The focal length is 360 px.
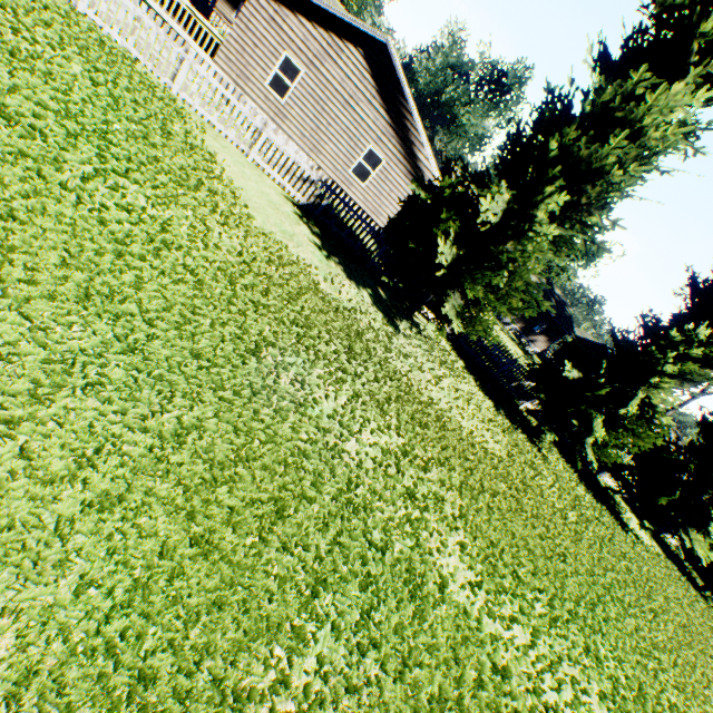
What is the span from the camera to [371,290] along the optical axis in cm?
1123

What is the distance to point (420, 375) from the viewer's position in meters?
9.44

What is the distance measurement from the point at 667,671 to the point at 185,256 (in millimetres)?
13948

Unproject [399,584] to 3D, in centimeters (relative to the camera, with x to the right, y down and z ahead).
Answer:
(51, 269, 421)

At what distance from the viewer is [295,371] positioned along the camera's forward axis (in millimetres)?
5523

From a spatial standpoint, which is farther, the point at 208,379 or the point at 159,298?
the point at 159,298

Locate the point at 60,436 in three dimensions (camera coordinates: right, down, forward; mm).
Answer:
(-2269, 611, 2734)

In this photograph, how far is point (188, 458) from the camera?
3320 millimetres

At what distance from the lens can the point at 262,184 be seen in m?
10.2

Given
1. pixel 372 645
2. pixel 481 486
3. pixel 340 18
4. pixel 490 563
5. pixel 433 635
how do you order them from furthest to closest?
pixel 340 18
pixel 481 486
pixel 490 563
pixel 433 635
pixel 372 645

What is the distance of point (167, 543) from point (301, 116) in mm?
18440

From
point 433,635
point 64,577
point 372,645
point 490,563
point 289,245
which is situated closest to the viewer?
point 64,577

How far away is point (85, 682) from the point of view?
2.04 metres

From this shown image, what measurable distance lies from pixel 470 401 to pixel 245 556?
930cm

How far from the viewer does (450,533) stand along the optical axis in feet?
18.4

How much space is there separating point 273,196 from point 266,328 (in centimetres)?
614

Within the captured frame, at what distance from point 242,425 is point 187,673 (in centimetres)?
211

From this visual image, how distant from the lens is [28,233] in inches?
144

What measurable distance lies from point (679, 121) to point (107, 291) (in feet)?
38.7

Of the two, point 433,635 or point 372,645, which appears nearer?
point 372,645

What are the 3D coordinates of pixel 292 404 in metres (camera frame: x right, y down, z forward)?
(-0.88, 0.66, 4.88)

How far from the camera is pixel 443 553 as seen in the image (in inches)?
207

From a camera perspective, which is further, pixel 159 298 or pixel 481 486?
pixel 481 486
